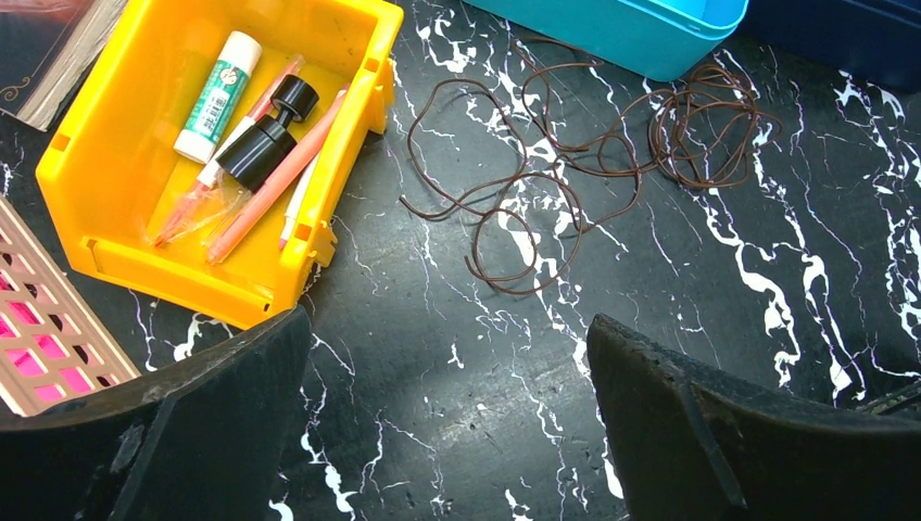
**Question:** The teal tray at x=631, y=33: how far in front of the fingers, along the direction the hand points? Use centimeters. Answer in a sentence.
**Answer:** The along-axis distance from the fingertips to the teal tray at x=631, y=33 works out to 22.1 cm.

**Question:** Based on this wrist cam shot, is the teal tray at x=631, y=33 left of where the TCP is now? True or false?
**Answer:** false

